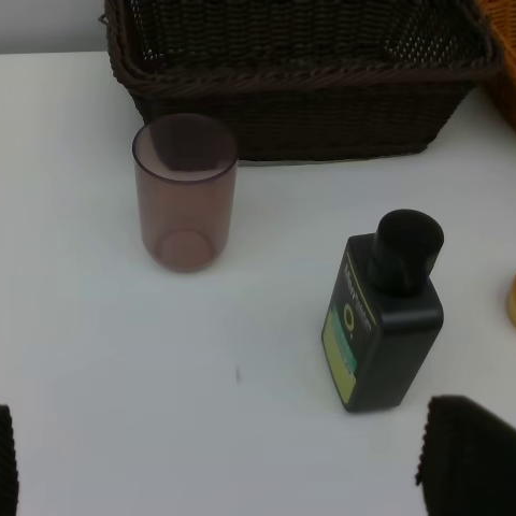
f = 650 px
Versus the label, is the mauve cup further right or further left in the image?
Left.

For the dark basket near [310, 80] to end up at the mauve cup, does it shift right or left?
Left.

In the image, to move the label to the mauve cup, is the direction down or up?
Up.

If you start at the label and move toward the dark basket near [310, 80] in the picture, do you go down or up?
Up.

